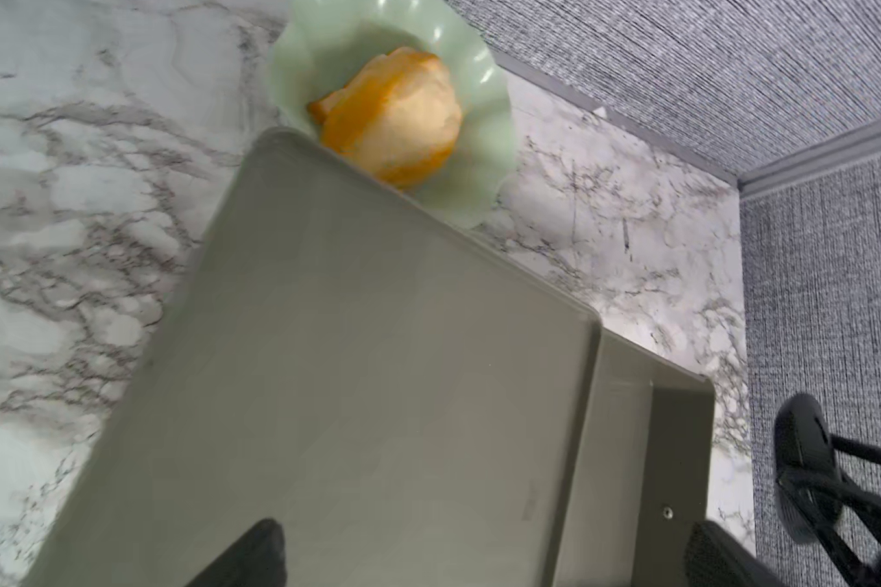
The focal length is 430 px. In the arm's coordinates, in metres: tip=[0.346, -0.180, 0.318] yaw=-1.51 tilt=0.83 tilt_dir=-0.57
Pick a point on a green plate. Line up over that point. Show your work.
Green plate: at (362, 13)
Going straight down, the gripper lands at: (343, 460)
Gap right in the picture ≈ 0.046 m
Gap up in the picture ≈ 0.324 m
Picture right, in the arm's axes = (cos(yaw), sin(yaw)) = (cos(-1.51), sin(-1.51)) = (0.061, -0.998)
Picture up, in the arm's axes = (-sin(yaw), cos(yaw)) = (0.998, 0.061)
Move = gap right × picture right + gap up × picture up = 0.046 × (0.061, -0.998) + 0.324 × (0.998, 0.061) = (0.326, -0.026) m
Target = tip + move = (0.346, -0.180) + (0.326, -0.026) = (0.672, -0.206) m
Distance to move = √(0.326² + (-0.026)²) = 0.327 m
Lined up before moving (within 0.02 m)? 0.327 ≥ 0.02, so no
